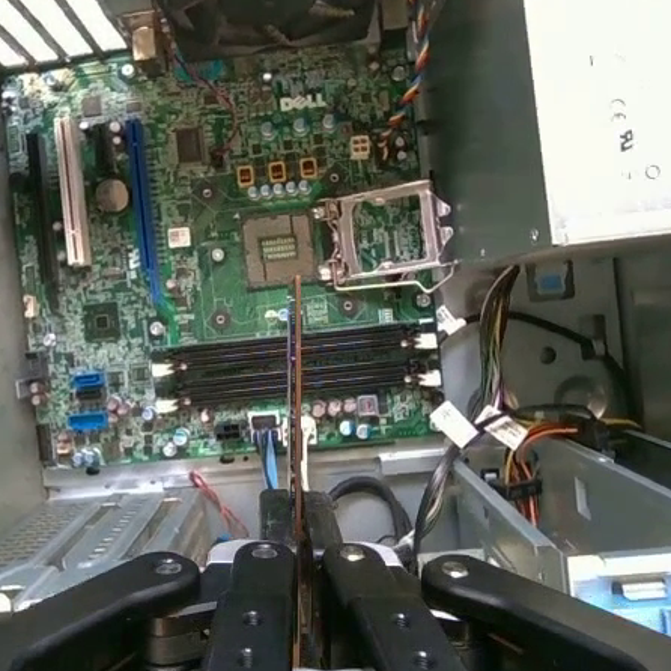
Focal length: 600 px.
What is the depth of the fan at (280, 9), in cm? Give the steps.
Actual size ≈ 9.4 cm
Endpoints: (163, 9), (372, 9)
Size in the image = 372 − 163 = 209 px
Distance = focal length × actual size ÷ size in the image = 600 × 9.4 ÷ 209 = 27.0 cm
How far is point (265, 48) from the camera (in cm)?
29.8
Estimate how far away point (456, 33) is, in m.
0.28
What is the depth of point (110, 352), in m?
0.36
